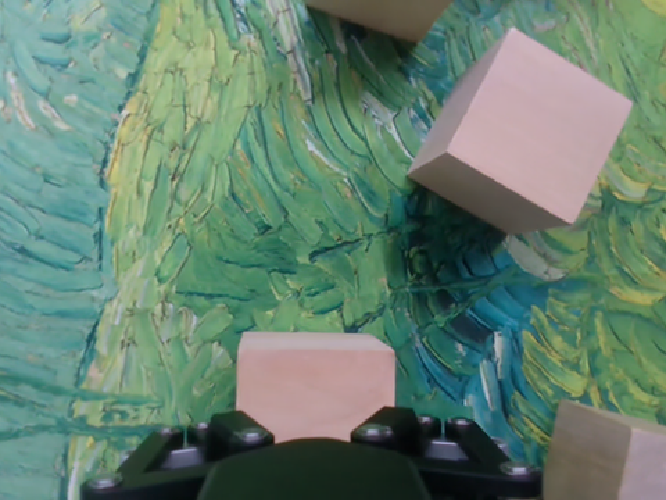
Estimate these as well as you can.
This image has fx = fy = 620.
### Estimate the true distance between the point at (224, 57) and the point at (551, 415).
They're about 23.5 cm apart.

### Along the viewing direction, how far away is the point at (45, 140)?
That's 28.0 cm.

### Tell me if the point at (608, 53) is beyond 50 cm from the camera.
no

### I need to know if the point at (559, 65) is closer than 46 cm to the camera.
yes

### In this picture, how far from the camera is the point at (433, 27)?
30.9 cm.

### Checking: how far is the point at (551, 415) from my camera right now?
The point at (551, 415) sits about 31.3 cm away.

### how far is it the point at (433, 27) to the point at (45, 140)
About 19.1 cm.

